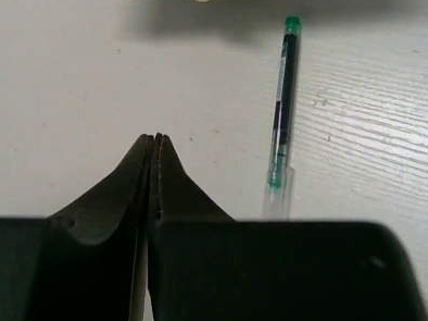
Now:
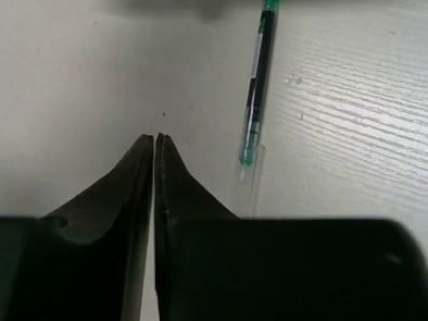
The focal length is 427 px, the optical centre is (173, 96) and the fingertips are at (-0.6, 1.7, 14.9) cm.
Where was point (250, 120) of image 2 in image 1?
[277, 143]
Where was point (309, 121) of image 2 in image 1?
[336, 142]
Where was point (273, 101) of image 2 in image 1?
[299, 123]
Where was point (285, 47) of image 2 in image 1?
[309, 69]
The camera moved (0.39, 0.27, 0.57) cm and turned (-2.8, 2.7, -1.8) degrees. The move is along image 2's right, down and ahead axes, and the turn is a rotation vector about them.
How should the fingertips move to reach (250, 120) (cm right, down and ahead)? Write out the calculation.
Same point in image 1: (277, 143)
Lens distortion: small
Corrected for the turn = (277, 143) rotated by (2.8, -2.7, 1.8) degrees = (254, 124)
Disparity in x = 254 − 250 = 4 px, too small to triangulate
Depth ≈ 26.0 cm
Right of the camera = (x − centre x) × depth / focal length = (250 − 173) × 26.0 / 427 = 4.7 cm
Down from the camera = (y − centre y) × depth / focal length = (120 − 96) × 26.0 / 427 = 1.5 cm
From the fingertips = (right, down, depth) − fingertips = (4.7, 1.5, 26.0) − (-0.6, 1.7, 14.9) = (5.3, -0.2, 11.1) cm
Between the fingers? no
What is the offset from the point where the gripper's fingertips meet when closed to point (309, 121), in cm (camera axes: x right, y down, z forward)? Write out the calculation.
Same point in image 1: (336, 142)
Lens distortion: small
Corrected for the turn = (336, 142) rotated by (2.8, -2.7, 1.8) degrees = (312, 125)
Disparity in y = 125 − 121 = 4 px, too small to triangulate
Depth ≈ 24.6 cm
Right of the camera = (x − centre x) × depth / focal length = (309 − 173) × 24.6 / 427 = 7.8 cm
Down from the camera = (y − centre y) × depth / focal length = (121 − 96) × 24.6 / 427 = 1.4 cm
From the fingertips = (right, down, depth) − fingertips = (7.8, 1.4, 24.6) − (-0.6, 1.7, 14.9) = (8.4, -0.3, 9.7) cm
Between the fingers? no
